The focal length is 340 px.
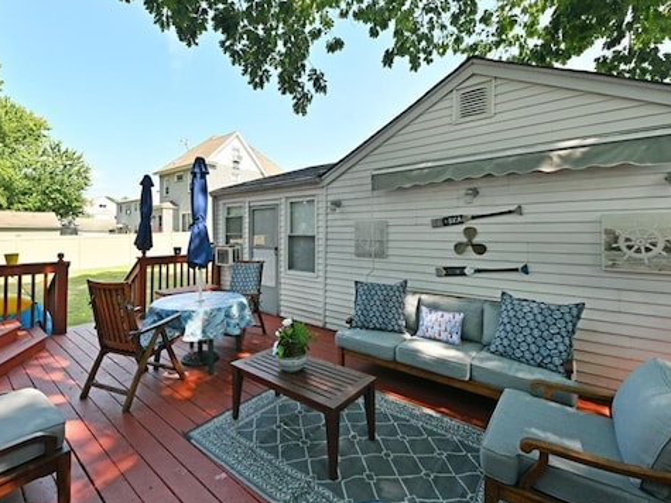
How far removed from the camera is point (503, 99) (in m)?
4.64

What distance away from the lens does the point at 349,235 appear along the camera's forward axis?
6.04 meters

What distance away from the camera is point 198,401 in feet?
10.8

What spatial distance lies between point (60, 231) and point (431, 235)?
2365 cm

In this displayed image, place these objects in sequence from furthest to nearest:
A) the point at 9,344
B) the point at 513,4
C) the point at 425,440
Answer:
the point at 513,4 → the point at 9,344 → the point at 425,440

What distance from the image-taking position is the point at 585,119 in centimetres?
414

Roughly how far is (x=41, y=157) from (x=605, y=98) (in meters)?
32.0

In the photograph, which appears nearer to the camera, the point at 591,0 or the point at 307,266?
the point at 591,0

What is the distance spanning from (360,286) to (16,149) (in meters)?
21.4

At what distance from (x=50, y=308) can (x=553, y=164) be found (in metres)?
7.45

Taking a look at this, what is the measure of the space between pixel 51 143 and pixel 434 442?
32.3 meters

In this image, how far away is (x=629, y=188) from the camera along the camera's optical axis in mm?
3867

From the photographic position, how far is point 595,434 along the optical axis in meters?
2.26

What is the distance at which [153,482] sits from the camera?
2.17m

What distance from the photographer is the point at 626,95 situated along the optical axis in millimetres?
3896

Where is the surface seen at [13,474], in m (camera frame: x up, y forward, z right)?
(-1.26, 1.73, -1.83)

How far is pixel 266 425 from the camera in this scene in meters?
2.95

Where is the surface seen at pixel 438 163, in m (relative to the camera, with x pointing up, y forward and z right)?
(1.25, 5.05, 1.45)

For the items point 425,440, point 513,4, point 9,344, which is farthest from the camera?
point 513,4

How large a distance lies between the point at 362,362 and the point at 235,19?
452 centimetres

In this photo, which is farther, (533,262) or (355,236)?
(355,236)

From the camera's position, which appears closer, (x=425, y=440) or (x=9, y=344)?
(x=425, y=440)

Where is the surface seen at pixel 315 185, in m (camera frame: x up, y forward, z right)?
(1.23, 6.48, -0.41)
